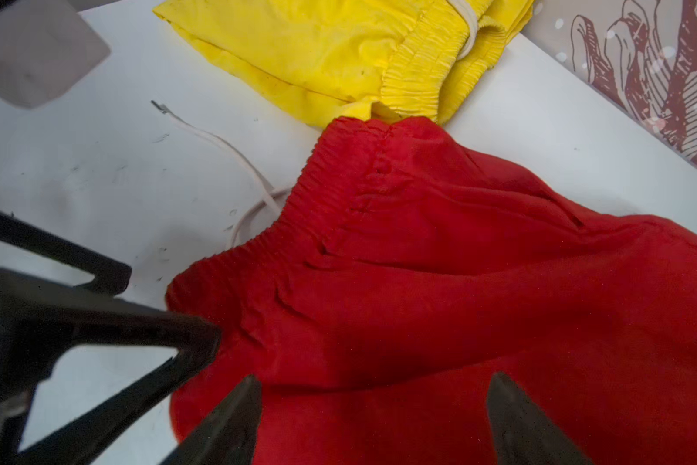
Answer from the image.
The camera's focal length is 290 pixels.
Prompt: how much sideways and how much vertical for the gripper to target the yellow shorts at x=342, y=37
A rough figure will do. Reply in plain English.
Response: Shift 2 centimeters left and 10 centimeters up.

Prompt: how far is the red shorts at x=427, y=273 off the gripper centerline, left or right? A rough figure will do. Reply in plain English.
Response: 3 centimeters right, roughly.

Prompt: Before approaching the white drawstring at x=464, y=7, how far must I move horizontally and vertically to be lined up? A rough figure will do. Reply in plain English.
Response: Slide 8 centimeters right and 13 centimeters up.

